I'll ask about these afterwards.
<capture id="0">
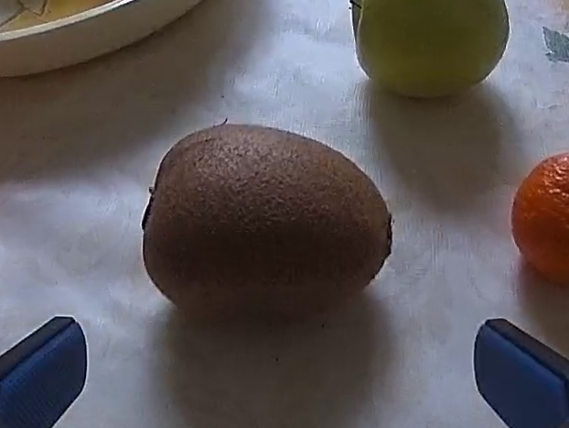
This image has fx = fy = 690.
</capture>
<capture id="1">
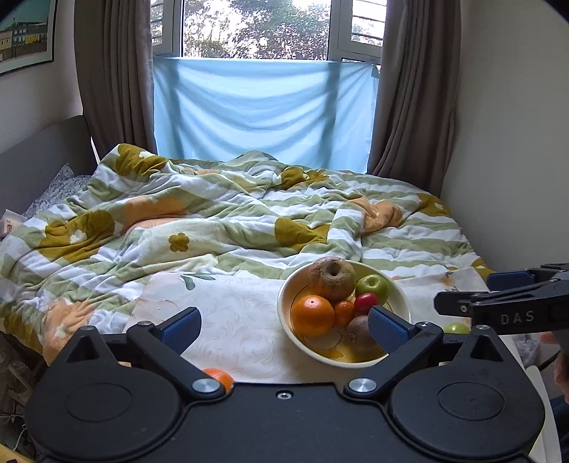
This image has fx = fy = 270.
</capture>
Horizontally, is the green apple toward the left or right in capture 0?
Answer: right
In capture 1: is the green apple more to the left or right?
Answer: right
